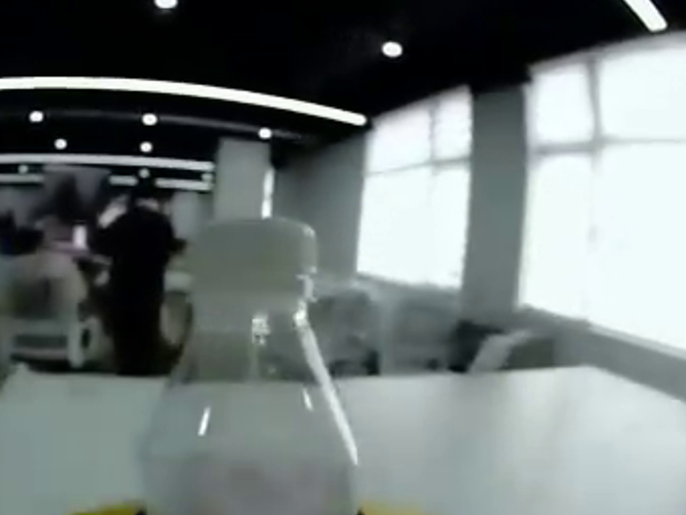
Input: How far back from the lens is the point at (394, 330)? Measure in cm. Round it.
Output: It's 258 centimeters away.
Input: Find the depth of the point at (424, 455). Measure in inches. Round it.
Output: The depth is 31 inches.
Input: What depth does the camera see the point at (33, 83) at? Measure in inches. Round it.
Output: Roughly 119 inches from the viewpoint.
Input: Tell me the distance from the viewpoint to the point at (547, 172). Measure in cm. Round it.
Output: It's roughly 274 centimeters from the lens.
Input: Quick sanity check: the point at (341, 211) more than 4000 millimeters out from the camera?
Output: Yep.
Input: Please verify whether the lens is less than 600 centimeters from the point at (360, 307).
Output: Yep.
